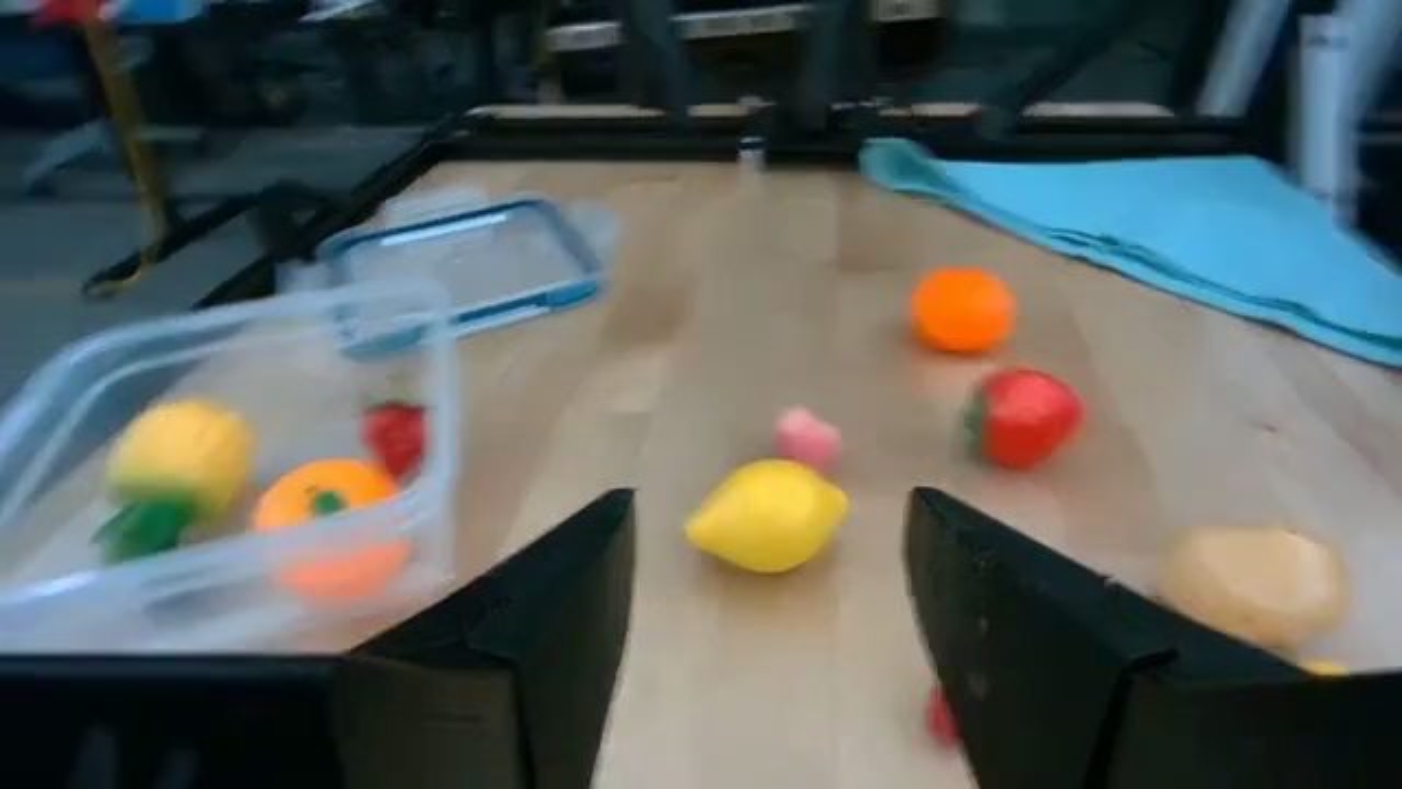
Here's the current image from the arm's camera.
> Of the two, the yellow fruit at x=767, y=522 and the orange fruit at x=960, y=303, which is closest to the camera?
That would be the yellow fruit.
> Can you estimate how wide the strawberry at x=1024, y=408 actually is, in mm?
About 41 millimetres across.
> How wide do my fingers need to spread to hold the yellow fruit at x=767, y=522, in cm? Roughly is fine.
Probably around 4 centimetres.
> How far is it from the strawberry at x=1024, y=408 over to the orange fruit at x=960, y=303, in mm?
100 millimetres
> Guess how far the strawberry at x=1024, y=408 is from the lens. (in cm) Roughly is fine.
About 30 centimetres.
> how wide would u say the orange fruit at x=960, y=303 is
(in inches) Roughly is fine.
2 inches
